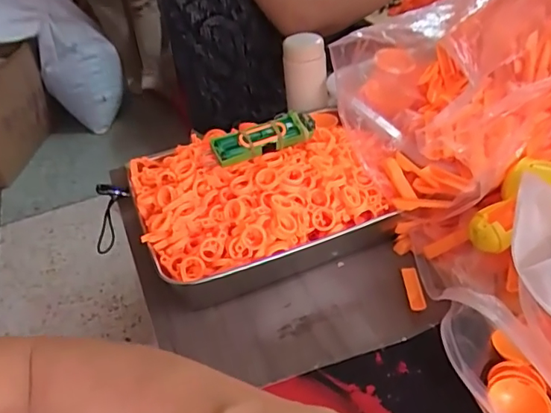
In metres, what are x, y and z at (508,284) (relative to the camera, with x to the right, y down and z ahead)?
(0.209, 0.070, 0.444)

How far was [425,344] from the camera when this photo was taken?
441mm

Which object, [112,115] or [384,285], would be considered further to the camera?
[112,115]

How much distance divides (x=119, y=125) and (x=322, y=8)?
1195mm

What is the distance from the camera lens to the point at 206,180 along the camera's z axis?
0.523m

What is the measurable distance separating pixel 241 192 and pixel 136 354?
233mm

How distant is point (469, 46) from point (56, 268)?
58.09 inches

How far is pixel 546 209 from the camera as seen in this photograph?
0.407 meters

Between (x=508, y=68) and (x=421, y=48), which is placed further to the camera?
(x=421, y=48)

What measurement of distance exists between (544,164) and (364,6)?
2.168 feet

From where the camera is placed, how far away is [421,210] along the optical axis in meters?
0.507

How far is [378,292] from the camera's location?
1.675 feet

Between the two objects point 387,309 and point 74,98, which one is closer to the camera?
point 387,309

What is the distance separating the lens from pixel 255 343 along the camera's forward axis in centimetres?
48.0

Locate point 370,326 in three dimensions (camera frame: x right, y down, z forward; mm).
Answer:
(90, 114, 476)

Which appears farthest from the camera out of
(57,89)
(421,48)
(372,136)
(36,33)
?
(57,89)

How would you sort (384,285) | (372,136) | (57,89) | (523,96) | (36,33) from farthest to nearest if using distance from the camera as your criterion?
(57,89) > (36,33) > (372,136) > (384,285) > (523,96)

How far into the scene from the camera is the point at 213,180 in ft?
1.714

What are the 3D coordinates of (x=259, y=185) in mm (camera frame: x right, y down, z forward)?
(-16, -22, 520)

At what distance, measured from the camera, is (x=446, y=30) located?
1.348ft

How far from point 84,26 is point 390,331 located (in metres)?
1.740

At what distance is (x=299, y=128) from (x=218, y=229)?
141mm

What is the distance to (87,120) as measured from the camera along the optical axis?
205.7cm
